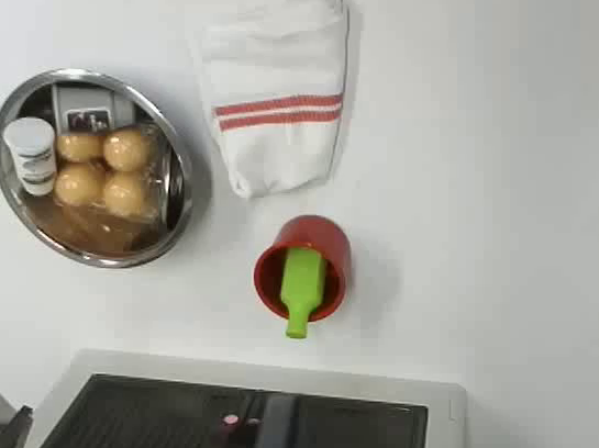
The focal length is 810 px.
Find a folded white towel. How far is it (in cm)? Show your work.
Pixel: (283, 64)
Edge pixels: (200, 93), (349, 63)
Span in the image = √((349 - 200)² + (93 - 63)²) = 152 px
Actual span ≈ 14.5 cm
Depth = focal length × actual span / span in the image = 810 × 14.5 / 152 = 77.3 cm
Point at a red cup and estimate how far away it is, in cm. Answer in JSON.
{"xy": [314, 231], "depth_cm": 78.7}
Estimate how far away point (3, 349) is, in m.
1.00
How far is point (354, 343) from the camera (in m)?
0.91
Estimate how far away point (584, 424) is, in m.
0.93
